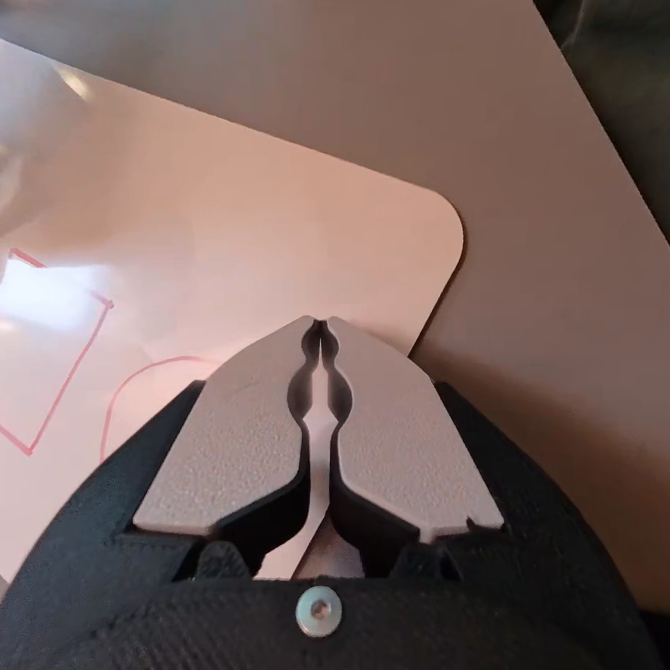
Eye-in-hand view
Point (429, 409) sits 3.5 inches from the camera.
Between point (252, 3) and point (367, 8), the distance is 2.3 inches.
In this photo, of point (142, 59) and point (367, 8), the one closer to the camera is point (367, 8).
